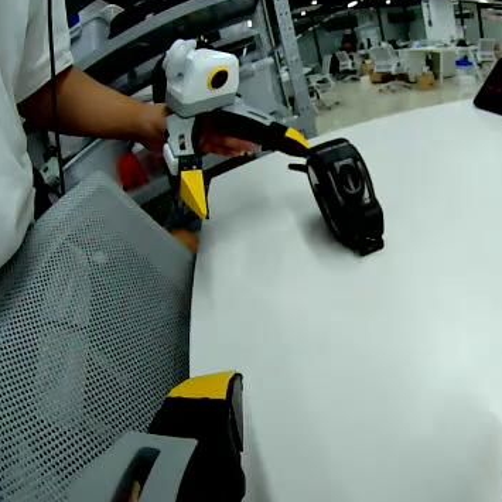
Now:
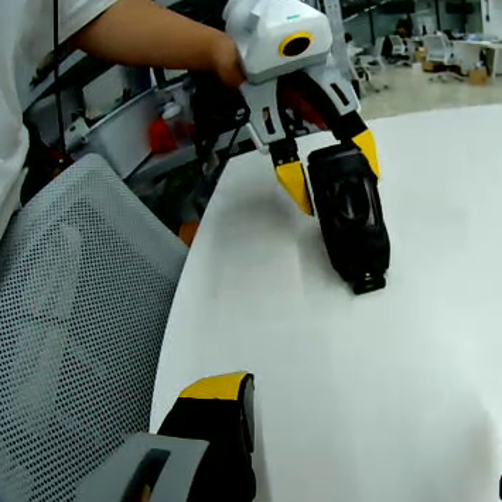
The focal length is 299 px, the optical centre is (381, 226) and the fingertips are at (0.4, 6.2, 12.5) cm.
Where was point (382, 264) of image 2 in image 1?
[379, 230]
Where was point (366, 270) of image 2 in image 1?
[367, 235]
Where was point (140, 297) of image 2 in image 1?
[155, 306]
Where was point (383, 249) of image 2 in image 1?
[379, 217]
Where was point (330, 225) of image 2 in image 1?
[333, 202]
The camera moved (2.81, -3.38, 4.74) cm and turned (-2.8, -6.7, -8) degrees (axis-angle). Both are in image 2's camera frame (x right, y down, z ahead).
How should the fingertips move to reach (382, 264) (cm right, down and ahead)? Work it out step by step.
In image 1: (379, 230)
Lens distortion: small
Corrected for the turn = (379, 230) rotated by (2.8, 6.7, 8) degrees = (414, 218)
Parallax in y = 218 − 264 = -46 px
Pixels from centre = 218 − 226 = -8 px
Depth = (focal length × move down − pixels from centre × move ahead) ÷ parallax = (299 × (-3.38) − (-8) × 4.74) ÷ (-46) = (-1010.62 − (-37.92)) ÷ (-46) = -972.7 ÷ (-46) = 21.1 cm
Right of the camera = (x − centre x) × depth ÷ focal length = (382 − 381) × 21.1 ÷ 299 = 0.1 cm
Down from the camera = (y − centre y) × depth ÷ focal length = (264 − 226) × 21.1 ÷ 299 = 2.7 cm
From the fingertips = (right, down, depth) − fingertips = (0.1, 2.7, 21.1) − (0.4, 6.2, 12.5) = (-0.3, -3.5, 8.6) cm
Would closing now pinch that exact spot? no
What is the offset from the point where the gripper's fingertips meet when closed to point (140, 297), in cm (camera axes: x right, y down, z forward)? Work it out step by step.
In image 1: (155, 306)
Lens distortion: too large to triangulate
Depth by eye ≈ 21.8 cm
Right of the camera ≈ -23.7 cm
Down from the camera ≈ 7.0 cm
From the fingertips = (right, down, depth) − fingertips = (-23.7, 7.0, 21.8) − (0.4, 6.2, 12.5) = (-24.1, 0.8, 9.3) cm
Would closing now pinch that exact spot? no
